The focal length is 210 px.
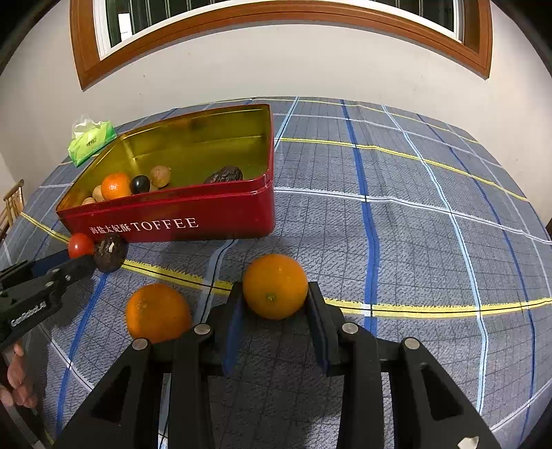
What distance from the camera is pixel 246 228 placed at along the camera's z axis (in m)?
0.15

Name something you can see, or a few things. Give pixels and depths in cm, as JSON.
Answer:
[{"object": "orange", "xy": [275, 286], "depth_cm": 9.7}, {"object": "plaid tablecloth", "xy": [414, 242], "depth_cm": 14.8}]

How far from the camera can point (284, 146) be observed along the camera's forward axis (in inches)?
9.95

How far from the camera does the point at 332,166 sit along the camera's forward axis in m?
0.22

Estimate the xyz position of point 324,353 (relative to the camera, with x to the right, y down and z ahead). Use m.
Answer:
(0.018, 0.043, 0.067)

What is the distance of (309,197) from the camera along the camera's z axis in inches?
7.38

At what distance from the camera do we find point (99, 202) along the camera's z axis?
0.12m

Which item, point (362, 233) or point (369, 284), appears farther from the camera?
point (362, 233)

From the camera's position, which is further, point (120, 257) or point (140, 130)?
point (140, 130)

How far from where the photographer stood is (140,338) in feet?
0.21

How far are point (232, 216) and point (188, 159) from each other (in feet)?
0.52

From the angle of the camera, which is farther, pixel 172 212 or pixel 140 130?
pixel 140 130

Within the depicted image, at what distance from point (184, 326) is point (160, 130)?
27.4 cm

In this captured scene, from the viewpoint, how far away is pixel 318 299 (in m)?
0.10

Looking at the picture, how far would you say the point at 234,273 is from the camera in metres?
0.14

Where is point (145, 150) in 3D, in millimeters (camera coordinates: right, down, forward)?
(-203, -130, 269)

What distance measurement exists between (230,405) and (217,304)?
65mm

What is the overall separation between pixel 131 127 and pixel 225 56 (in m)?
0.33
